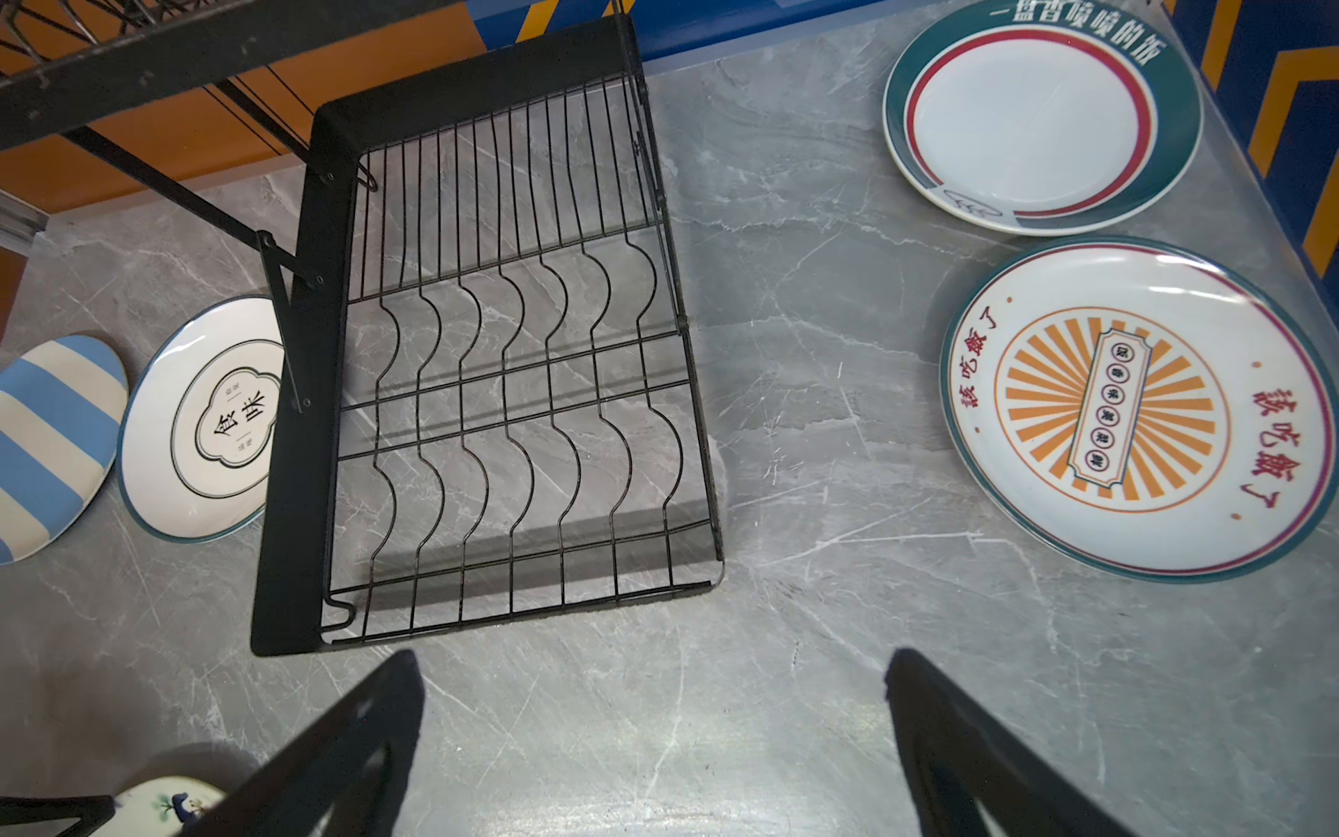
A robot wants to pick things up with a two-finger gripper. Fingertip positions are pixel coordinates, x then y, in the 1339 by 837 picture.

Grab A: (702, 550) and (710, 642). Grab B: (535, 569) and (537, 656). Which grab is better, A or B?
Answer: B

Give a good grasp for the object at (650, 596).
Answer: [[538, 590], [540, 635]]

